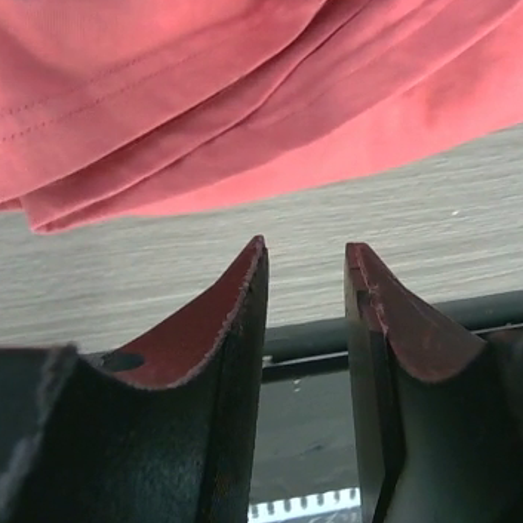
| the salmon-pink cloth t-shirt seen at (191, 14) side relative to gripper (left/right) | Left. |
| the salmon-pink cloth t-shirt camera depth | 17.7 centimetres. |
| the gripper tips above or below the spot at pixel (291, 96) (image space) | Below. |
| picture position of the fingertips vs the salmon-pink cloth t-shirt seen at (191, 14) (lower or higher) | Lower. |
